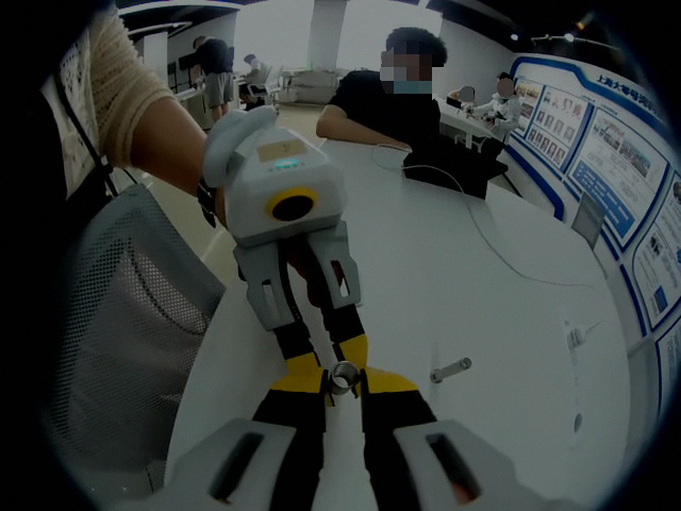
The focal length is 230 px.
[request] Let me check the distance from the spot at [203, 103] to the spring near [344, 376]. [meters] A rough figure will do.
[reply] The spot at [203, 103] and the spring near [344, 376] sit about 3.84 m from each other.
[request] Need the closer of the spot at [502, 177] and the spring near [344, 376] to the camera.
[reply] Of the spot at [502, 177] and the spring near [344, 376], the shallower in depth is the spring near [344, 376].
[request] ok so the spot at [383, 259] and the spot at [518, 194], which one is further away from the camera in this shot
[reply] Out of the spot at [383, 259] and the spot at [518, 194], the one further from the camera is the spot at [518, 194].
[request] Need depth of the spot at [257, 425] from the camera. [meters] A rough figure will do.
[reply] The camera's distance to the spot at [257, 425] comes out to 0.05 m.
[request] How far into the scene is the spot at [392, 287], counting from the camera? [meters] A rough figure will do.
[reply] The depth of the spot at [392, 287] is 0.27 m.
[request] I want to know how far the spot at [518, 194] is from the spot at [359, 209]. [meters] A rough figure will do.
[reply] Measured point to point, the spot at [518, 194] and the spot at [359, 209] are 3.28 m apart.
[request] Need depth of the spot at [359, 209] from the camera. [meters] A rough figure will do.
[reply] The spot at [359, 209] is at a depth of 0.37 m.
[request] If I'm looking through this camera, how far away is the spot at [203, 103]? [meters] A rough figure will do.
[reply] The camera depth at the spot at [203, 103] is 2.20 m.
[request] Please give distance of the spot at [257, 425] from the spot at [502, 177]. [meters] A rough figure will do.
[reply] The 3D distance between the spot at [257, 425] and the spot at [502, 177] comes to 4.00 m.
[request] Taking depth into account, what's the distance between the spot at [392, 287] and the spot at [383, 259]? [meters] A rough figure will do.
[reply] The spot at [383, 259] lies at a distance from the spot at [392, 287] of about 0.04 m.
